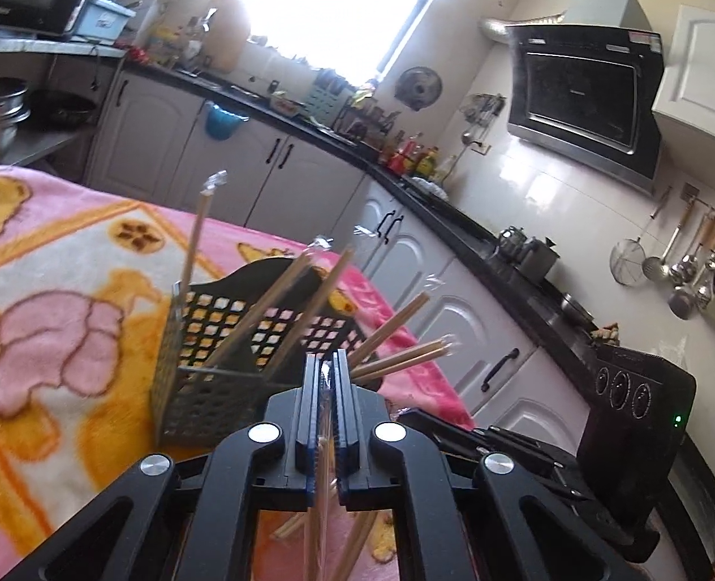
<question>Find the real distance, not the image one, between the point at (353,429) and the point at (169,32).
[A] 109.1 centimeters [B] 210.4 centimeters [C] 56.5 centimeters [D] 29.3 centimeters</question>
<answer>B</answer>
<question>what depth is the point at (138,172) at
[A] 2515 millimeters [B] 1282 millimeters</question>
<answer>B</answer>
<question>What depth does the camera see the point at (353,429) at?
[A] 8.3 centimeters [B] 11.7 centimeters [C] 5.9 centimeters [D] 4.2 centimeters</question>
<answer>A</answer>
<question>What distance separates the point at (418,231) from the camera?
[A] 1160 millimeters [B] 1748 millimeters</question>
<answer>A</answer>
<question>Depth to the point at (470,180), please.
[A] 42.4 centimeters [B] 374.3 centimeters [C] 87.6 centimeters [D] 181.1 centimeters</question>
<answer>D</answer>
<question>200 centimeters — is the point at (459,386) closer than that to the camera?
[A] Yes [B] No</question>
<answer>A</answer>
